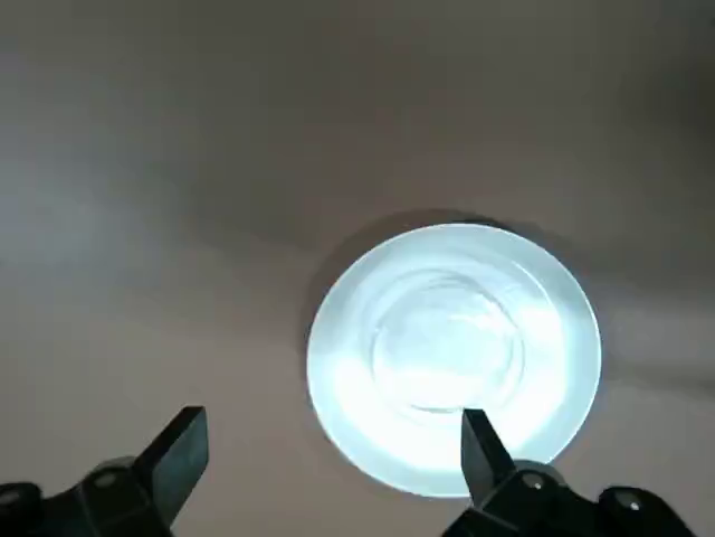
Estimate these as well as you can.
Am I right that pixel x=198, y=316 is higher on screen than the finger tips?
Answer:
Yes.
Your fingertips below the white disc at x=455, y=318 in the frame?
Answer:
Yes.
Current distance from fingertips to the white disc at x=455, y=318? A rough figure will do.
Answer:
Distance is 15 cm.
